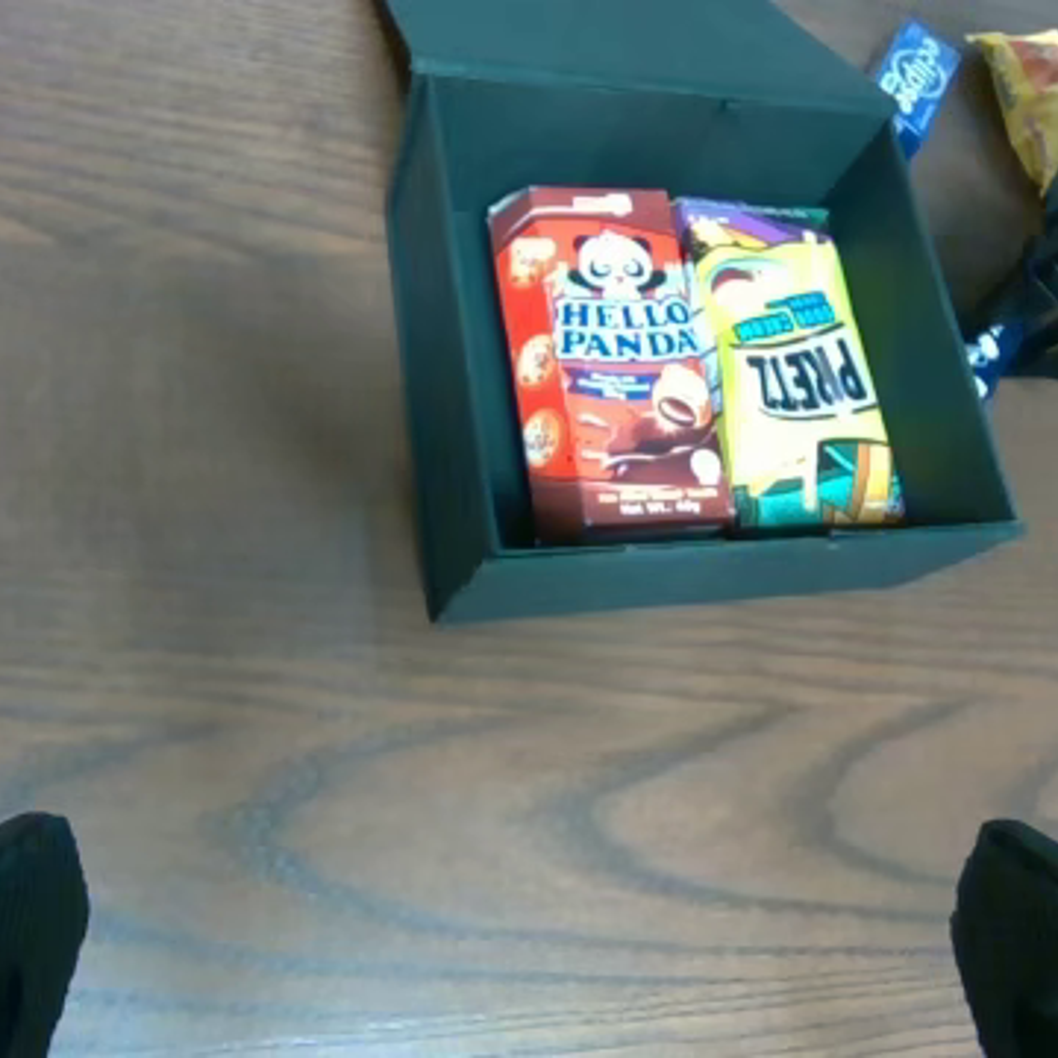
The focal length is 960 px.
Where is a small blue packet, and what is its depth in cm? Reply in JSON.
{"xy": [921, 63], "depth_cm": 49.0}
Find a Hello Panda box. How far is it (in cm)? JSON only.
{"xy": [612, 386], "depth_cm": 34.8}
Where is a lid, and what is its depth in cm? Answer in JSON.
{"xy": [724, 48], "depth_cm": 39.8}
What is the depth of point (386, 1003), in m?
0.306
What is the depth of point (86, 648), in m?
0.318
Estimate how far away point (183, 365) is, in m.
0.358
